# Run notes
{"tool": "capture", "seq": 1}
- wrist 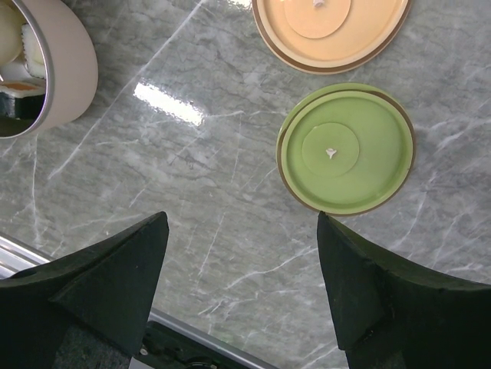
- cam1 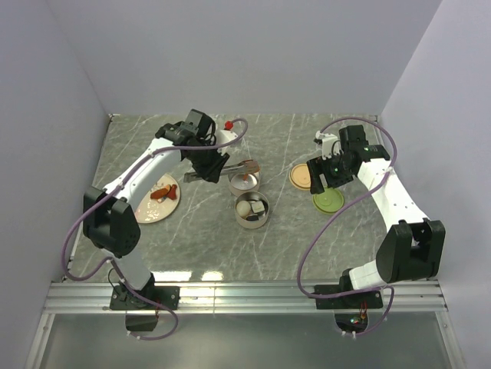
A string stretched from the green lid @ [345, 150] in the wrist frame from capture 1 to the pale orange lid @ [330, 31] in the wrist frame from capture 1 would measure nine centimetres.
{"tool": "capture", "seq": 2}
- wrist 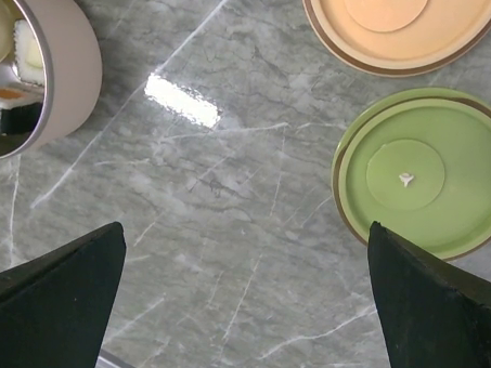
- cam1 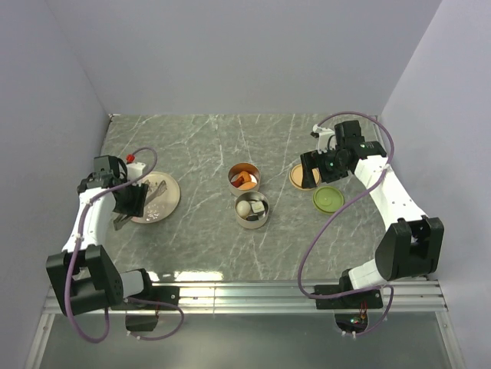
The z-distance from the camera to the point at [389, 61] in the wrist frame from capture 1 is twenty-three centimetres.
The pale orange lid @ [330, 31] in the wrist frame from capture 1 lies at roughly twenty-two centimetres from the camera.
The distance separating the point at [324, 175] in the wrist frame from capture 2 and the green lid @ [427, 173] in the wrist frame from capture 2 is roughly seven centimetres.
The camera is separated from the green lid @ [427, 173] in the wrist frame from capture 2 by twenty-six centimetres.
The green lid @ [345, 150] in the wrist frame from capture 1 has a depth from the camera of twenty-five centimetres.
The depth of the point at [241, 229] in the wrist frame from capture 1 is thirty-one centimetres.
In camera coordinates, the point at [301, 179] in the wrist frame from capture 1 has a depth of twenty-seven centimetres.
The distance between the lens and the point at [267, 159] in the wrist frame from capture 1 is twenty-eight centimetres.
